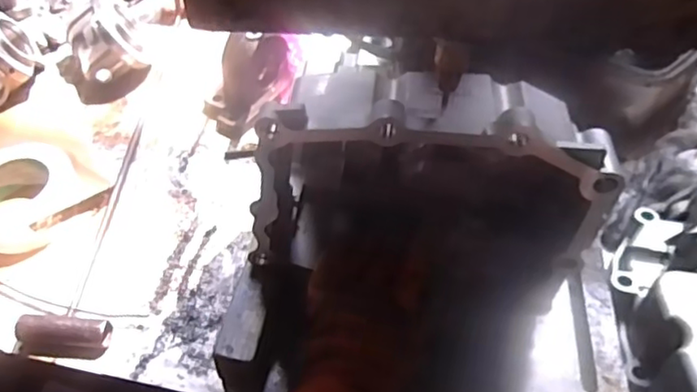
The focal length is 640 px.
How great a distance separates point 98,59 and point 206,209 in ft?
0.914

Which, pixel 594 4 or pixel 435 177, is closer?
pixel 594 4

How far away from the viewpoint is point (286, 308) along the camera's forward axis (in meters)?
0.506

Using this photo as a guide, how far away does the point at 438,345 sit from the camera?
1.797ft

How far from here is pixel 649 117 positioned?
72.2cm

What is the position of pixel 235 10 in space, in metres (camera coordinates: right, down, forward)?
(-0.053, -0.085, 0.287)

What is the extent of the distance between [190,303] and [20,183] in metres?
0.264

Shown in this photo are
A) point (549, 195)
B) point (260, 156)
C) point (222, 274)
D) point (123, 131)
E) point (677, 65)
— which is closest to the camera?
point (260, 156)

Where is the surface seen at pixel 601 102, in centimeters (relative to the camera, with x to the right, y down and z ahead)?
(24.5, -9.3, 68.4)

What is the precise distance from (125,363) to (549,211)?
0.373m

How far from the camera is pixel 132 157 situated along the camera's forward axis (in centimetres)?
71.1

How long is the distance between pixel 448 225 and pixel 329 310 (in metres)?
0.123

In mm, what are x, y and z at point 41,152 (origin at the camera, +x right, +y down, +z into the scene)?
(-336, -46, 651)

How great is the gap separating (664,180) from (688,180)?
2.0 cm

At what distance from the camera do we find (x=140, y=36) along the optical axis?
0.861 meters

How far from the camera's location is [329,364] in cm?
45.7

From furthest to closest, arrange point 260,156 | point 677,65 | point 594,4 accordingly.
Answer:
point 677,65
point 260,156
point 594,4

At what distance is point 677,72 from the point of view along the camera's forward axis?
66.8 cm

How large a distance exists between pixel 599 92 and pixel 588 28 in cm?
41.8

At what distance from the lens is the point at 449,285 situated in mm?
543

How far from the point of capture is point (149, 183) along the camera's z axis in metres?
0.687

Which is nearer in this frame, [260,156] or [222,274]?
[260,156]

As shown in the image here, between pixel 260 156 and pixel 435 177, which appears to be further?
pixel 435 177
